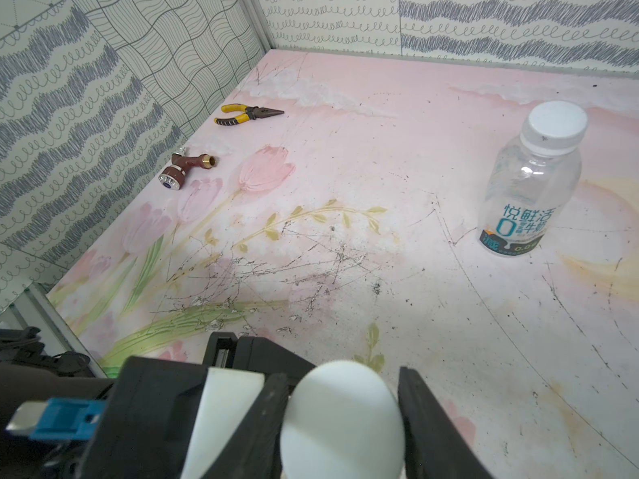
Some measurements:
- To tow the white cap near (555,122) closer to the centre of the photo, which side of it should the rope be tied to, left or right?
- left
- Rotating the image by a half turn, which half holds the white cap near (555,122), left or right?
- left
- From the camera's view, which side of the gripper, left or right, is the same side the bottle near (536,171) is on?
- right
